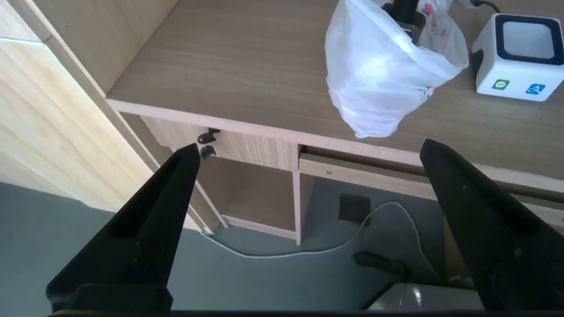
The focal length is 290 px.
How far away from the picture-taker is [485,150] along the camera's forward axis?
0.352m

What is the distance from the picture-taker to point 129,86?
1.407 feet

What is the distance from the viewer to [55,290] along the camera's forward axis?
0.065m

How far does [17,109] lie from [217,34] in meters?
0.370

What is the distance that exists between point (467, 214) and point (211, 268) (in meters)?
0.938

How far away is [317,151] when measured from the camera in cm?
47.8

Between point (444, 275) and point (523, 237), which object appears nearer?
point (523, 237)

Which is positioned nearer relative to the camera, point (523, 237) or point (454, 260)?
point (523, 237)

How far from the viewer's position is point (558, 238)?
74 mm

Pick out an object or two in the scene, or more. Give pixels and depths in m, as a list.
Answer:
- bag (387, 65): 0.278 m

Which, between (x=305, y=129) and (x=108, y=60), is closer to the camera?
(x=305, y=129)

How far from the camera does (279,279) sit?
0.900 m

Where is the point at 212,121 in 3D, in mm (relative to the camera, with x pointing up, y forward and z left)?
(56, 393, 93)

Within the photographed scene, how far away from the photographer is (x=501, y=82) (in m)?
0.379

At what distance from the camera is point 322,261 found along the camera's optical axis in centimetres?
92.3

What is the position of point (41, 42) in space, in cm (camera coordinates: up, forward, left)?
(14.7, 34.5, 28.9)

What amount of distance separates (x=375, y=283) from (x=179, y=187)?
0.915m

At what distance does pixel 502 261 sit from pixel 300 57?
424mm
